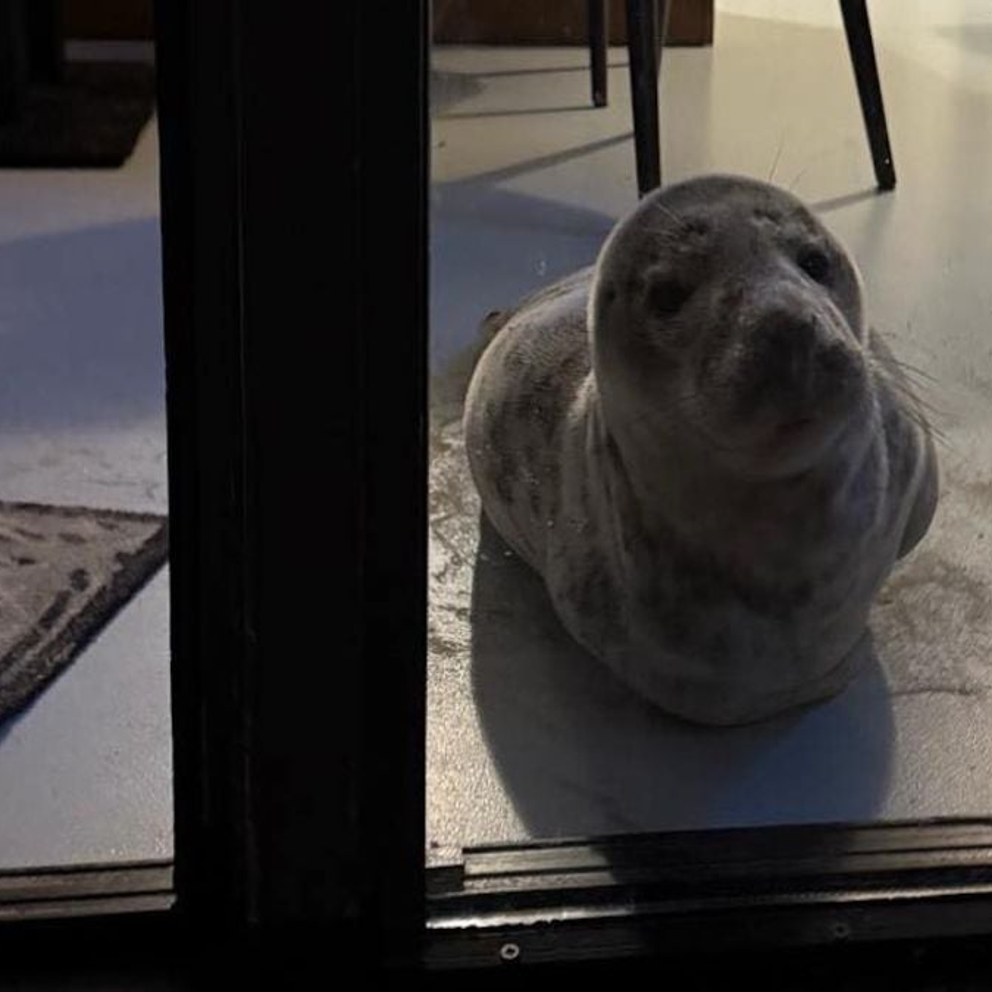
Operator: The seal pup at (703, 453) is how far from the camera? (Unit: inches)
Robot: 102.0
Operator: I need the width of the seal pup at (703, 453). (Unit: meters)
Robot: 0.383
